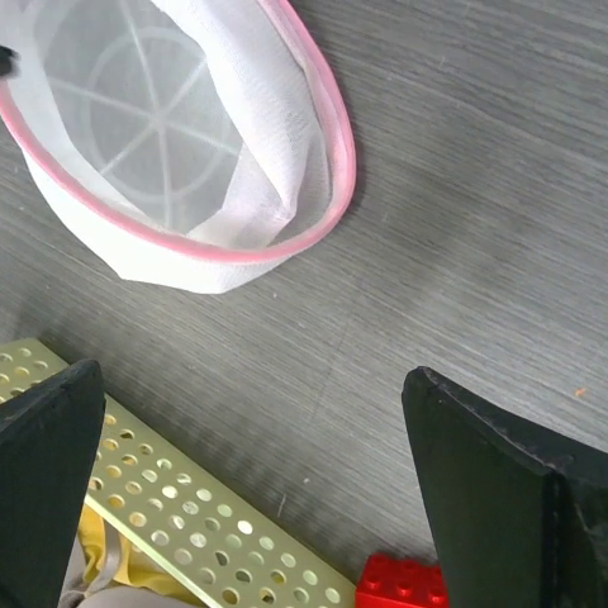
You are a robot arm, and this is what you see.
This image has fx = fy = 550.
To grasp the basket near (215, 544), the jaws have to slide left.
The remaining forward travel before the fingers are even with the yellow cloth near (137, 573) is 0.2 inches.
The side-to-side move that centers the gripper on the yellow cloth near (137, 573) is 2.8 inches left.
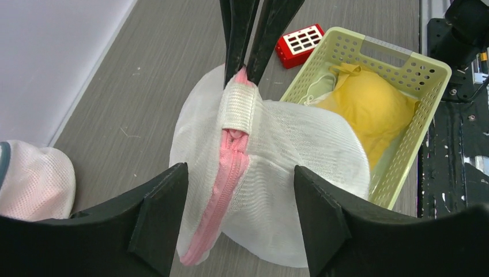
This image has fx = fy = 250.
To grasp the yellow cloth near (365, 100), the jaws have to slide right.
The remaining forward travel before the fingers are even with the yellow cloth near (365, 100) is 9.4 inches.
The side-to-side move that centers the gripper on the laundry bag near (245, 137) is 0.1 inches right.
